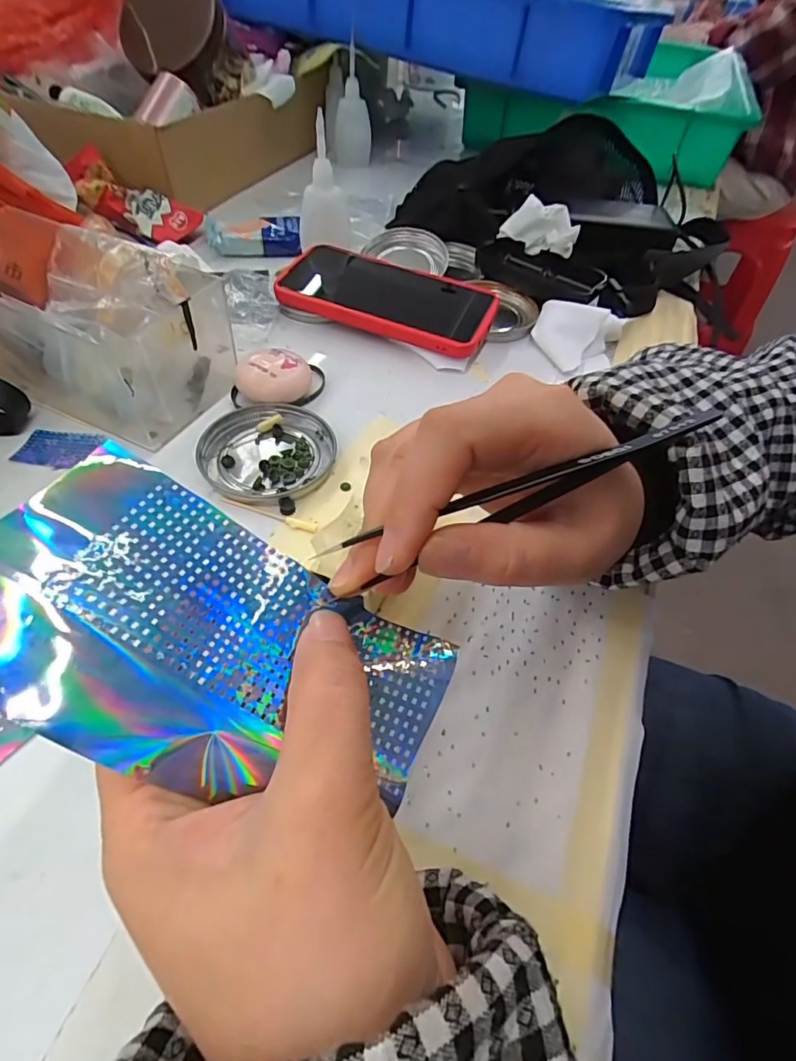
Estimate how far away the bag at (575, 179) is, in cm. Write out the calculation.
Edge pixels: (409, 191), (729, 242)
True span ≈ 30.8 cm
Apparent span = √((729 - 409)² + (242 - 191)²) = 324 px
Focal length ≈ 490 px
Distance = focal length · true span / apparent span = 490 · 30.8 / 324 = 46.6 cm
